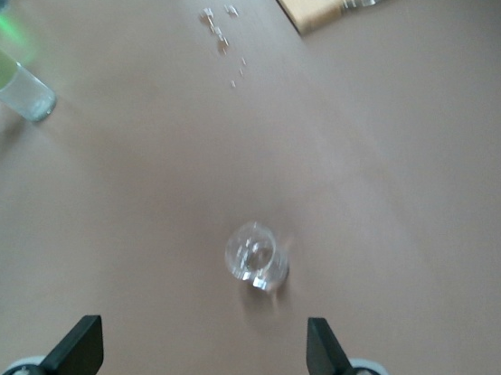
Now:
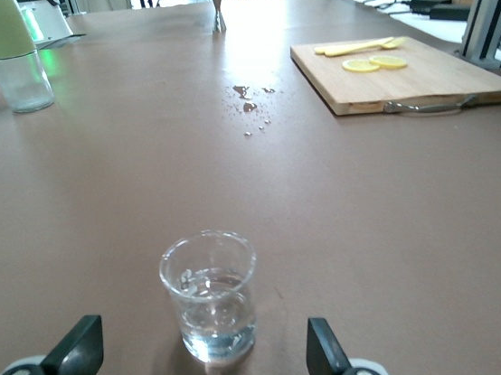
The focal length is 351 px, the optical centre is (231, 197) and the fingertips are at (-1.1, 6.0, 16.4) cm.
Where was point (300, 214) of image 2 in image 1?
[288, 164]
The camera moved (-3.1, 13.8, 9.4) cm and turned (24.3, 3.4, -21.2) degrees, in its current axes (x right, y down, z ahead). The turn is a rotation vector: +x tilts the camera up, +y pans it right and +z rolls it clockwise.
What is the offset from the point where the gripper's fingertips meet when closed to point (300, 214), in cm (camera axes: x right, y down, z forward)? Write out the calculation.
Match in image 1: (288, 164)
Lens distortion: small
Without the rotation = (288, 164) rotated by (-24.3, -3.4, 21.2) degrees = (250, 334)
Parallax in y = 334 - 214 = 120 px
Pixels from centre = 334 - 197 = 137 px
Depth = (focal length * move down - pixels from centre * move ahead) / parallax = (351 * 13.8 - 137 * 9.4) / 120 = (4843.8 - 1287.8) / 120 = 3556 / 120 = 29.6 cm
Right of the camera = (x - centre x) * depth / focal length = (300 - 231) * 29.6 / 351 = 5.8 cm
Down from the camera = (y - centre y) * depth / focal length = (214 - 197) * 29.6 / 351 = 1.4 cm
From the fingertips = (right, down, depth) - fingertips = (5.8, 1.4, 29.6) - (-1.1, 6.0, 16.4) = (6.9, -4.6, 13.2) cm
Between the fingers? no
